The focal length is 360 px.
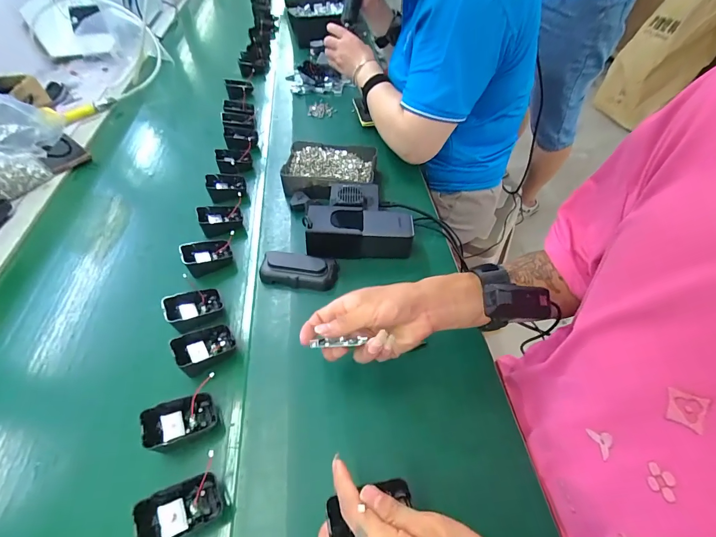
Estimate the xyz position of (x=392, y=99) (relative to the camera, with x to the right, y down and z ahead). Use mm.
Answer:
(63, -305, 643)

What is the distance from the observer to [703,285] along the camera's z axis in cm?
19.6

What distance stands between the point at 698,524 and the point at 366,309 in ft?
0.859

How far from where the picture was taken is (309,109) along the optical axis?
0.846 metres

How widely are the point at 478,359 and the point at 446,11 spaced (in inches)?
19.38

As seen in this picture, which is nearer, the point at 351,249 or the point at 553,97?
the point at 351,249

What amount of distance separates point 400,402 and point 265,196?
1.332ft

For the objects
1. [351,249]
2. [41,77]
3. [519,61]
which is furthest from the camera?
[41,77]

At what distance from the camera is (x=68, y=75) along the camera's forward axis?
107.9 cm

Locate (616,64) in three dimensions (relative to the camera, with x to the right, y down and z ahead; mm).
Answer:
(1446, -1138, 1986)

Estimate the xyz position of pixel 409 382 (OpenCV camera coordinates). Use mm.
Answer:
(62, 136, 423)

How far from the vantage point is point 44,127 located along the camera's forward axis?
64.7 centimetres

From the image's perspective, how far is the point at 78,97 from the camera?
0.962 metres

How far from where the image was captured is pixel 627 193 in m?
0.311

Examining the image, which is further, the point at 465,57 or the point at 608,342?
the point at 465,57

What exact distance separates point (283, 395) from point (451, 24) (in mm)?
555

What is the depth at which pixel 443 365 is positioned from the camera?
424 millimetres

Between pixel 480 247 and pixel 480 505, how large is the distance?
0.663m

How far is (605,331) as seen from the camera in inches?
10.13

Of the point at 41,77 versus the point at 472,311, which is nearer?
the point at 472,311

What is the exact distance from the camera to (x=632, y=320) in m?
0.236

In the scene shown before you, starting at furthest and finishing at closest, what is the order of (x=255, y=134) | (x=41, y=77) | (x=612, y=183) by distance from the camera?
1. (x=41, y=77)
2. (x=255, y=134)
3. (x=612, y=183)

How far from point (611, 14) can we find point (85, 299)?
1446mm
